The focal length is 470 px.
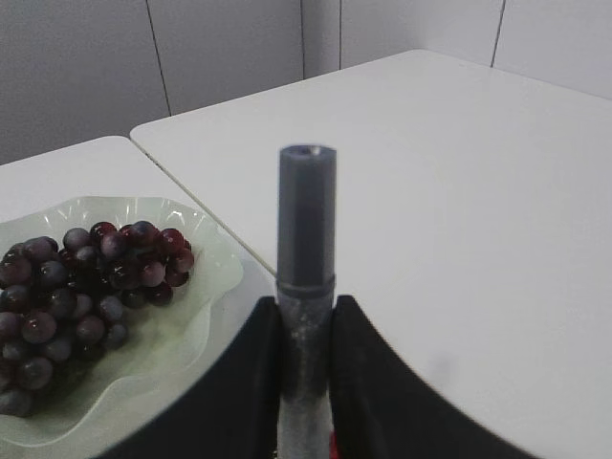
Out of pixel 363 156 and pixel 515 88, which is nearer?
pixel 363 156

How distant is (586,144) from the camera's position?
1.897ft

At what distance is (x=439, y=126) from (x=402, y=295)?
340 millimetres

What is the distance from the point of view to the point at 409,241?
1.420ft

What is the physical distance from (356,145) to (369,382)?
1.774ft

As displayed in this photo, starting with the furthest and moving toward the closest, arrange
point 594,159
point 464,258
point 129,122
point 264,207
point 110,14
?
point 129,122, point 110,14, point 594,159, point 264,207, point 464,258

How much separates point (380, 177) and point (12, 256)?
36.2 centimetres

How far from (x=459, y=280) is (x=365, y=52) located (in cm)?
88.7

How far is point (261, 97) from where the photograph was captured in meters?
0.766

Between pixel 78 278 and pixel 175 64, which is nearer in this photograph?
pixel 78 278

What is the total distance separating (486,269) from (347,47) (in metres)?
0.940

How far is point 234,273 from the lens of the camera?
0.337 meters

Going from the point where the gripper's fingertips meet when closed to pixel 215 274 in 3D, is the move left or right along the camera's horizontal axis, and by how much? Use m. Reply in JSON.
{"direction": "left", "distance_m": 0.067}

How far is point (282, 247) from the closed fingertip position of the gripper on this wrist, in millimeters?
25

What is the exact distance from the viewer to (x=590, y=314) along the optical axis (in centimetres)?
35.0

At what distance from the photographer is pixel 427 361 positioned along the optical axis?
32.1 cm

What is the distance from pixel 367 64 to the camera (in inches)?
35.33

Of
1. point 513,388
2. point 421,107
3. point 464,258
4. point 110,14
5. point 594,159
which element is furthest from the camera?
point 110,14

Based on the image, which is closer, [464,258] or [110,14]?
[464,258]

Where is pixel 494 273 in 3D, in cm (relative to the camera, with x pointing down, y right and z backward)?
(5.2, 15.5, -39.1)

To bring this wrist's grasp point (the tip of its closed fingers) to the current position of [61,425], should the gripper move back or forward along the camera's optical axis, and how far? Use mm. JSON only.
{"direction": "forward", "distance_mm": 160}

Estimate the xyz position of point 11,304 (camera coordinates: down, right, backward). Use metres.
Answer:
(0.058, -0.185, -0.296)

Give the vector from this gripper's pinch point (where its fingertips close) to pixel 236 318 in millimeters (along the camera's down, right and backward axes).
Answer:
(58, -54, -241)

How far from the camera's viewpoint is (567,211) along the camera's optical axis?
0.461 meters

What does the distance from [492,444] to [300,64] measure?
4.568ft

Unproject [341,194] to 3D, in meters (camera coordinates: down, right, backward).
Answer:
(-0.018, 0.037, -0.505)

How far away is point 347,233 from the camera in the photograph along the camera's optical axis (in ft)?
1.464
